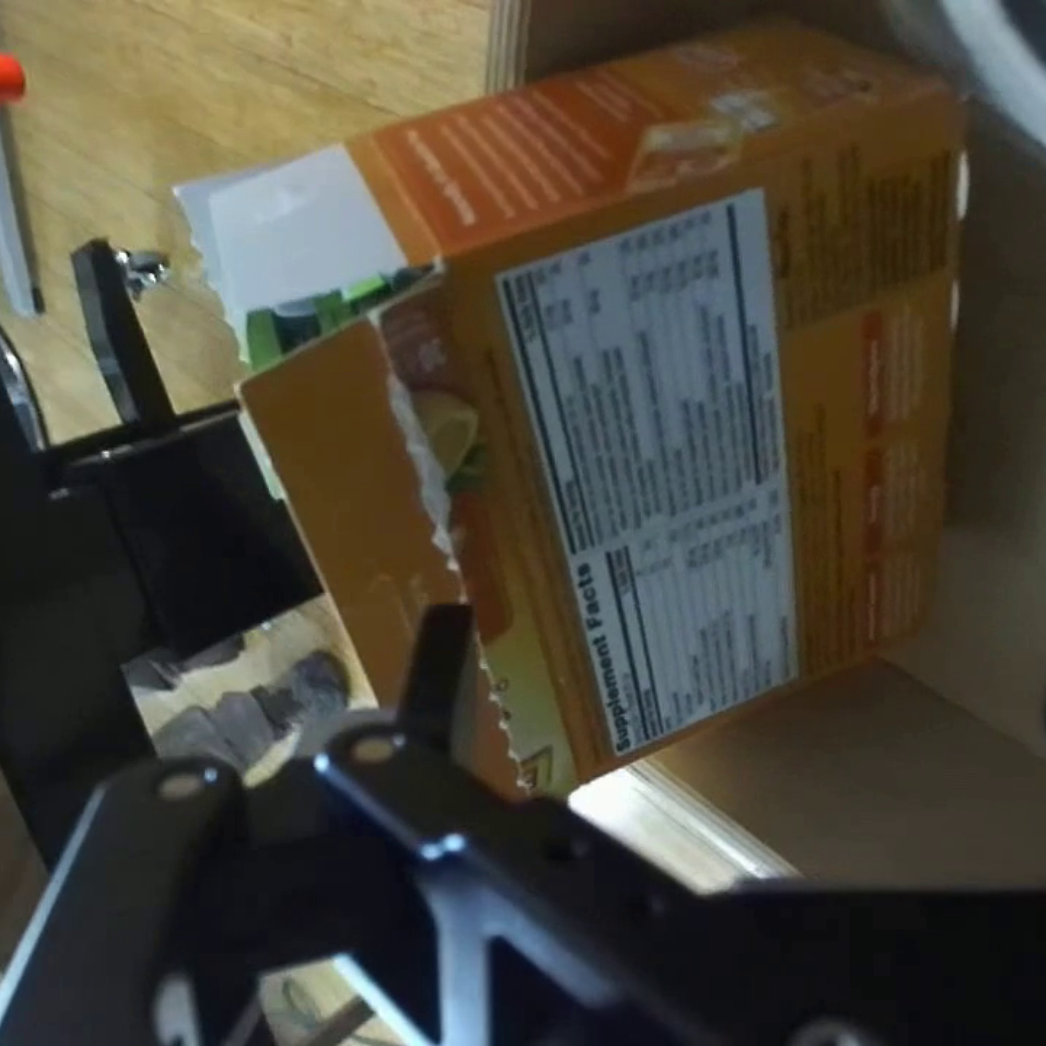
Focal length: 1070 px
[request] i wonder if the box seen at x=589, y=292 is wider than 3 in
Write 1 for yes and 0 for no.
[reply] 1
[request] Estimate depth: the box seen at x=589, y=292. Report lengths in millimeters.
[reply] 181
